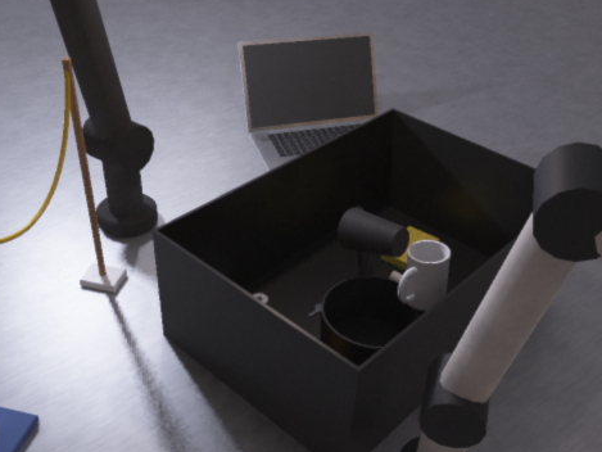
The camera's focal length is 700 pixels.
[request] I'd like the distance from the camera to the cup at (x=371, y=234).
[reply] Approximately 1.10 m
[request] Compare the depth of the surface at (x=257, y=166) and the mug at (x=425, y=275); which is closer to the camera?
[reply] The mug at (x=425, y=275)
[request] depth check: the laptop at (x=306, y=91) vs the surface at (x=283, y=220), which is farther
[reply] The laptop at (x=306, y=91)
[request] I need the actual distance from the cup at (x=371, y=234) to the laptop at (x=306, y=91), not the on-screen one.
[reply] Approximately 0.77 m
